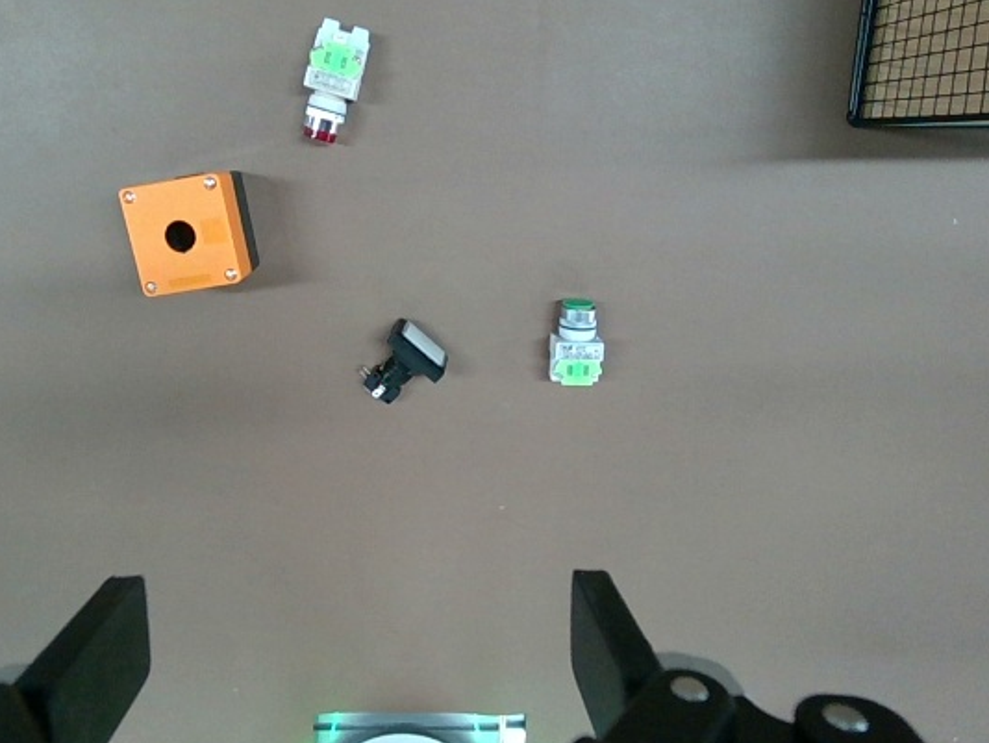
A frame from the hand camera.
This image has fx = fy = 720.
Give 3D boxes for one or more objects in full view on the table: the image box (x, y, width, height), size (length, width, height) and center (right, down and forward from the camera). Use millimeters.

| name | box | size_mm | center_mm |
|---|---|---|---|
| white push button with red tip | [304, 19, 66, 126] | [83, 39, 31] | [-114, -207, 495] |
| orange control box | [119, 172, 140, 124] | [80, 77, 65] | [-214, -103, 501] |

